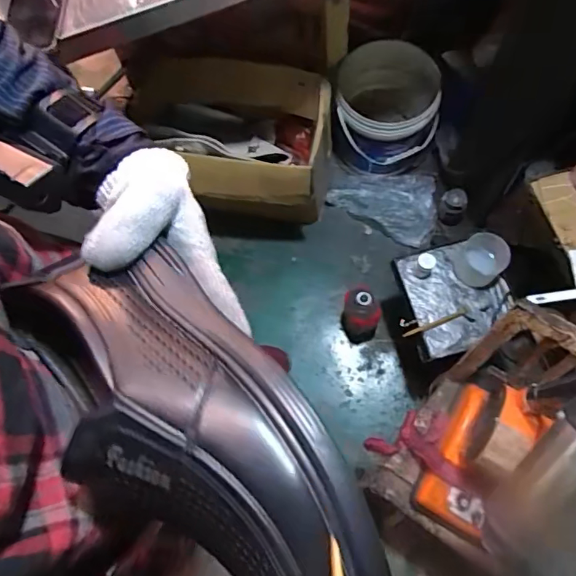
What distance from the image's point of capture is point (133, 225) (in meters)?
0.284

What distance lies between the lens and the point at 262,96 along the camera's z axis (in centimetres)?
125.1

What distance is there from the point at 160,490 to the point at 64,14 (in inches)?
30.59

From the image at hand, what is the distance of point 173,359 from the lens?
0.809 ft

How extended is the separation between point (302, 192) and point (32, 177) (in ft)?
2.750

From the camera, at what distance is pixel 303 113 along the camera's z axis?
4.078 ft

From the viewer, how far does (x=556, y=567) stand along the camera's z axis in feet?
3.843

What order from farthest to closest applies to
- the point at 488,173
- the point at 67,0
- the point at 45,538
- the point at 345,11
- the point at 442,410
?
the point at 488,173 → the point at 345,11 → the point at 442,410 → the point at 67,0 → the point at 45,538

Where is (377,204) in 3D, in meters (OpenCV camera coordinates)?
(0.252, -0.234, 1.352)

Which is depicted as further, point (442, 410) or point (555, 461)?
point (442, 410)

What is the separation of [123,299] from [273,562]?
0.149 m

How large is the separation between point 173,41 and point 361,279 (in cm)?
85.5

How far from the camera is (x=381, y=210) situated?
134.5cm

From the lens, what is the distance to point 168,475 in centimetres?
22.9

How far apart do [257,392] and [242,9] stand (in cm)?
147.0

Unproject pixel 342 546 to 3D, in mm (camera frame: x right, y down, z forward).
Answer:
(23, 107, 206)

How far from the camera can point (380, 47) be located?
1284mm

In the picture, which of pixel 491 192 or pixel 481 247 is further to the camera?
pixel 491 192

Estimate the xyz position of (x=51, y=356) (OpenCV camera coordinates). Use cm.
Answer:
(-14.4, 4.2, 31.0)

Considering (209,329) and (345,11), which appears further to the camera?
(345,11)

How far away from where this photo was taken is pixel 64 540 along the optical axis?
259 millimetres

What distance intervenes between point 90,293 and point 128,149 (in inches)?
4.63

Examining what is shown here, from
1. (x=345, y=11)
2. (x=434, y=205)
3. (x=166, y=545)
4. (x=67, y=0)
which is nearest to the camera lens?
(x=166, y=545)
